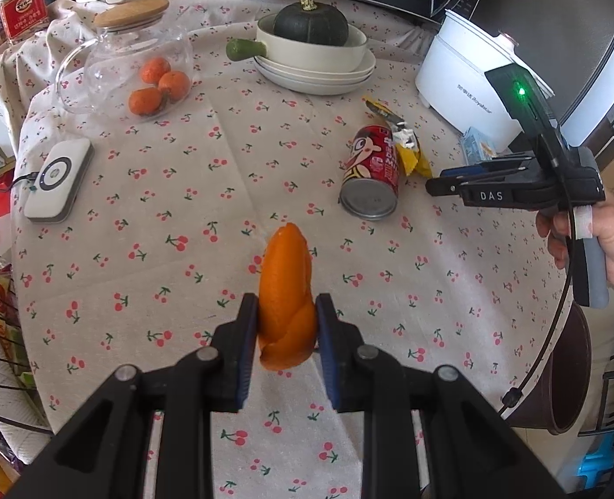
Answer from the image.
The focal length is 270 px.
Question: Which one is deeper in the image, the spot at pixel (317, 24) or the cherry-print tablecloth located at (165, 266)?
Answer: The spot at pixel (317, 24), I'd say.

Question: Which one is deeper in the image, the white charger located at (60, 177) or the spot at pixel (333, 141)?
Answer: The spot at pixel (333, 141), I'd say.

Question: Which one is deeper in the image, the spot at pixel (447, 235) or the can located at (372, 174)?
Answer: The spot at pixel (447, 235), I'd say.

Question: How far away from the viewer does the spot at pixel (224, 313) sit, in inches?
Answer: It's about 7.1 inches away.

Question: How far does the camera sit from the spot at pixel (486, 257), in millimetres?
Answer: It's 256 millimetres away.

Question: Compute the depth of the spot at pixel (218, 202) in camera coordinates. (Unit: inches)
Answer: I'd estimate 8.4 inches.

